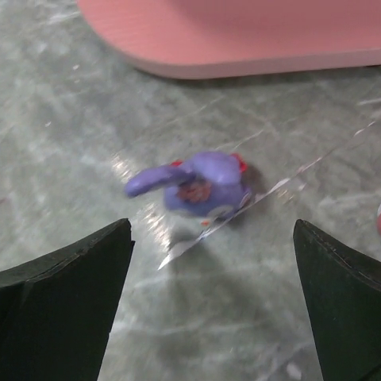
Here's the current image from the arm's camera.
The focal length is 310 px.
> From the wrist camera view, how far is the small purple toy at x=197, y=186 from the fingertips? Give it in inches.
~1.2 inches.
